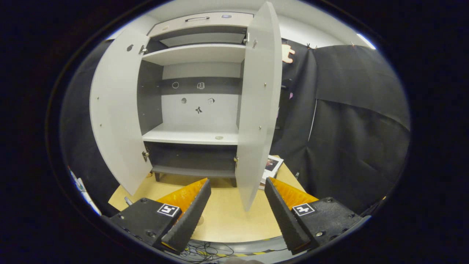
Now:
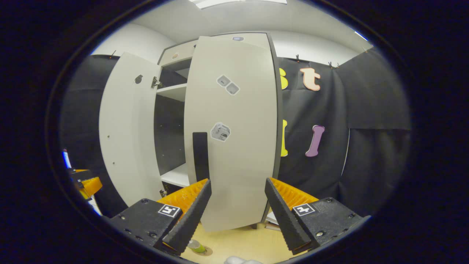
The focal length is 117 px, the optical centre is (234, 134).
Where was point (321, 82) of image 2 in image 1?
[294, 57]
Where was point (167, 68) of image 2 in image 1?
[155, 38]
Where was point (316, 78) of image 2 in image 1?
[290, 53]
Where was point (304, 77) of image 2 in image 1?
[279, 50]
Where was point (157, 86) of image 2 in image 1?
[143, 53]
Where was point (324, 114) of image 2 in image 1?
[293, 83]
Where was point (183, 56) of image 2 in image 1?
[172, 28]
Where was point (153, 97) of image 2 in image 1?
[139, 62]
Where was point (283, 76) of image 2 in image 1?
hidden
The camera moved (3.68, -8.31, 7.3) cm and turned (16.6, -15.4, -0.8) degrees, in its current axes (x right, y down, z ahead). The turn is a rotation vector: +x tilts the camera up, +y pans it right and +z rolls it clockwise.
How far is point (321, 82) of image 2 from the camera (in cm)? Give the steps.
Same point in image 1: (294, 57)
Lens distortion: too large to triangulate
Estimated depth ≈ 71.7 cm
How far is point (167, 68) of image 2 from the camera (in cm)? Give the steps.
Same point in image 1: (155, 38)
Lens distortion: too large to triangulate
Estimated depth ≈ 43.4 cm
